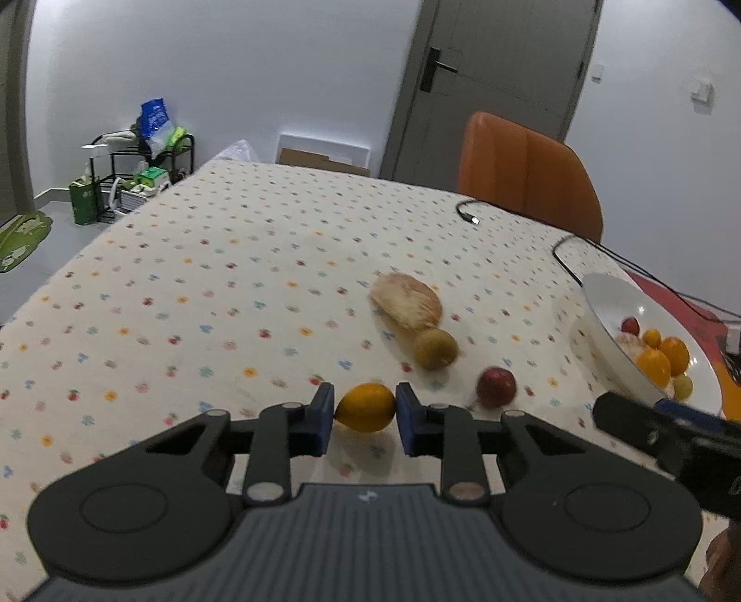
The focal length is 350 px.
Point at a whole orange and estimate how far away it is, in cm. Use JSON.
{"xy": [654, 364], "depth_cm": 20.7}
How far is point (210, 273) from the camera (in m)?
0.236
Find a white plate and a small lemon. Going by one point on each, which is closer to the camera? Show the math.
White plate: pixel (613, 299), depth ≈ 31.0 cm
Small lemon: pixel (366, 408), depth ≈ 13.0 cm
Comparison: 13.0 < 31.0
Answer: small lemon
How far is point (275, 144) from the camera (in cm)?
150.4
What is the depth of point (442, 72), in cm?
127.7
